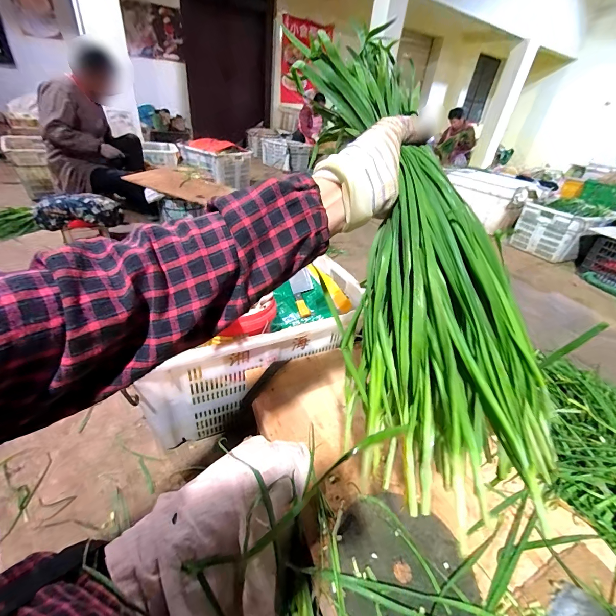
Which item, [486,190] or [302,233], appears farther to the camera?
[486,190]

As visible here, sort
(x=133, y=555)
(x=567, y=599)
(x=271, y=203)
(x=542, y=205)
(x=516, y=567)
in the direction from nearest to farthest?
1. (x=271, y=203)
2. (x=133, y=555)
3. (x=567, y=599)
4. (x=516, y=567)
5. (x=542, y=205)

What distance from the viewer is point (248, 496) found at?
43.1 centimetres

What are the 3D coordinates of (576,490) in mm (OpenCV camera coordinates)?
(502, 341, 561)

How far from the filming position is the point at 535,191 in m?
2.003

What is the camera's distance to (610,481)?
560 mm

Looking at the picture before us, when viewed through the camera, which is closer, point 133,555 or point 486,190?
point 133,555

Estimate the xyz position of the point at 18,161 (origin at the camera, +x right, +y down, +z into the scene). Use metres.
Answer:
(-1.728, -0.877, 1.794)

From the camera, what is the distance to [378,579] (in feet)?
1.377

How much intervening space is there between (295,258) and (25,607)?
0.392 meters

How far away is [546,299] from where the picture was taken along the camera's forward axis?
1480 mm

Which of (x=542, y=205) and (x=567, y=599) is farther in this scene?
(x=542, y=205)

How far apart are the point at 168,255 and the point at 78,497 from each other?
0.763 m

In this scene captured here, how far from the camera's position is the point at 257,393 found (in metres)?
0.666

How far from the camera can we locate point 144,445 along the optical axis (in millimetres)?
781

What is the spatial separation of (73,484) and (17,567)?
17.92 inches

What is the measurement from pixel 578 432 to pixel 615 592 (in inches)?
11.55

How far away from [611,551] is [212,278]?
2.383 ft

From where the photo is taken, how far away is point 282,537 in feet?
1.485

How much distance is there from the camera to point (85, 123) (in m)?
1.688

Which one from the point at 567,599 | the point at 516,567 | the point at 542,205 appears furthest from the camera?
the point at 542,205

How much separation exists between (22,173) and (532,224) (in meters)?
3.226

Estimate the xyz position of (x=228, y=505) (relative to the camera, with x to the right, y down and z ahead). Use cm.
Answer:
(-11.1, 27.4, 41.6)
